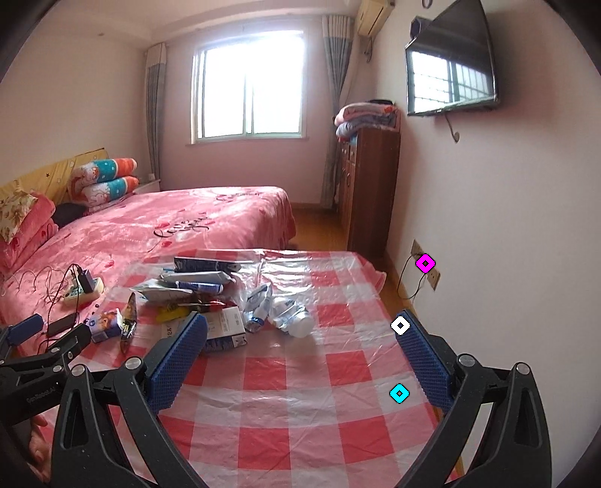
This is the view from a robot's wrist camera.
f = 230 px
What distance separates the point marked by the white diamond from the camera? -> 10.3 centimeters
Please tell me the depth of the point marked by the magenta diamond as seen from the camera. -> 104.2 centimeters
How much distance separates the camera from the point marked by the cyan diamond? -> 23.9 centimeters
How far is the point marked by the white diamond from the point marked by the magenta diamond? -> 109.3 centimeters
